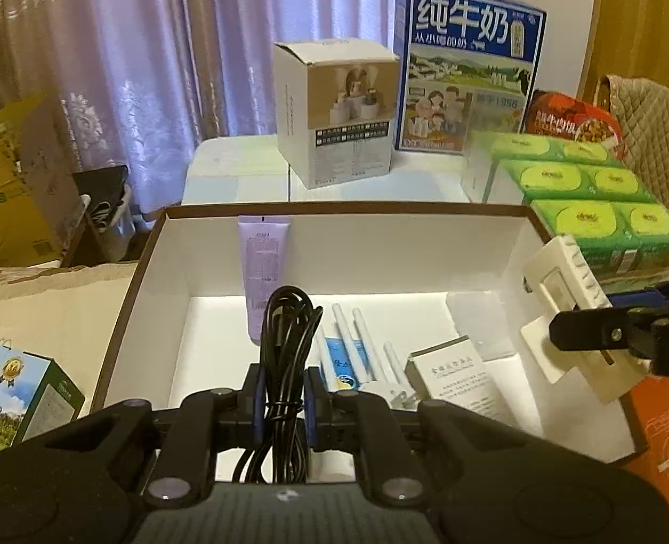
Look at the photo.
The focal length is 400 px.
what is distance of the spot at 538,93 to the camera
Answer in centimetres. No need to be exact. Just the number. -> 62
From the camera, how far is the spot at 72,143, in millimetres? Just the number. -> 1347
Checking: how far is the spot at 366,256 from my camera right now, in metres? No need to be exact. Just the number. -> 0.38
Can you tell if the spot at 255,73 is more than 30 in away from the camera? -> Yes.
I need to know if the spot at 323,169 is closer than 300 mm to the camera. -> No.
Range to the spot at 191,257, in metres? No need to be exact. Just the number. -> 0.36
